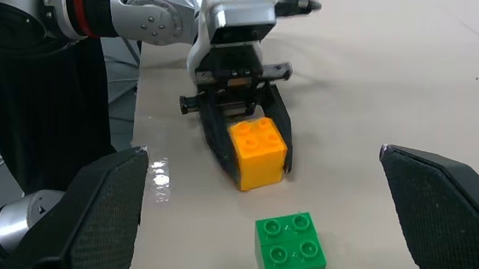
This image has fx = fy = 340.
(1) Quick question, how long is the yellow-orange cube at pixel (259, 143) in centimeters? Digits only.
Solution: 4.6
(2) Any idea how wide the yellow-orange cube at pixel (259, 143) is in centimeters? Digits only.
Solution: 3.2
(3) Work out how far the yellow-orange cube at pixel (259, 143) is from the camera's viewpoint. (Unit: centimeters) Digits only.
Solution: 22.2
